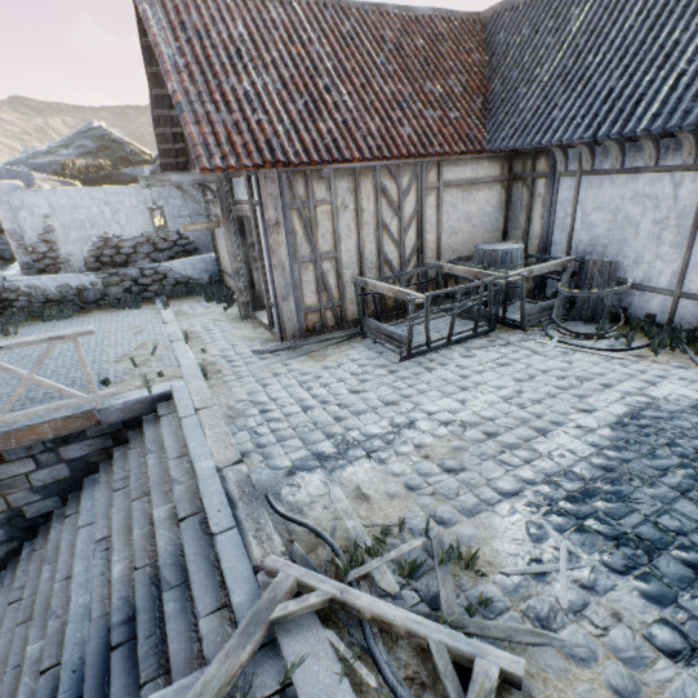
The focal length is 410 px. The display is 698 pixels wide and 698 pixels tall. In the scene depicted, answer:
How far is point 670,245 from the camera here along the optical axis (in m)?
6.48

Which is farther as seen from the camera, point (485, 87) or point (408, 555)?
point (485, 87)

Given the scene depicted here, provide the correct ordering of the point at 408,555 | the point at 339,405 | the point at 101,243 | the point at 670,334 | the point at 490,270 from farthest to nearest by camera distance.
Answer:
the point at 101,243, the point at 490,270, the point at 670,334, the point at 339,405, the point at 408,555

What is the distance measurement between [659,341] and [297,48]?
7877mm

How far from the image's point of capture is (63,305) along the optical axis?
36.4ft

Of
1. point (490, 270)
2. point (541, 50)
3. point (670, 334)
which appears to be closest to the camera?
point (670, 334)

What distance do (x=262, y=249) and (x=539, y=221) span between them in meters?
5.53

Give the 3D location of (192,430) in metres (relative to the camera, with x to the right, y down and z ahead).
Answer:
(-1.93, 1.01, 5.06)

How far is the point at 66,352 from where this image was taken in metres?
8.13

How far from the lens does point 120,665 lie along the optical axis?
10.6 feet

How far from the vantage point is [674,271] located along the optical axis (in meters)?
6.51

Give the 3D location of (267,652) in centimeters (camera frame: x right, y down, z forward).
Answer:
(-52, 195, 256)

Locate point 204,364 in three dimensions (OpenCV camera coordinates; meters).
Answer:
(-2.47, 0.28, 7.05)

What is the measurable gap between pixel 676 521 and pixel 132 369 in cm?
749

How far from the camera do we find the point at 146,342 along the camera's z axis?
8.33m

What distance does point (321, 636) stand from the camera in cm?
256

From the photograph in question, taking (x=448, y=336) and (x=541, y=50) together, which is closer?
(x=448, y=336)

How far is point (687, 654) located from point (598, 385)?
3.53 m

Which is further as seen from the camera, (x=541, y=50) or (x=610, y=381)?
(x=541, y=50)

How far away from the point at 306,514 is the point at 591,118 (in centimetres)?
700

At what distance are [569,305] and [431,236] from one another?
2.92m

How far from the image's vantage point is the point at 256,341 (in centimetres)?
791

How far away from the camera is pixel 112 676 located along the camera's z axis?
315 centimetres
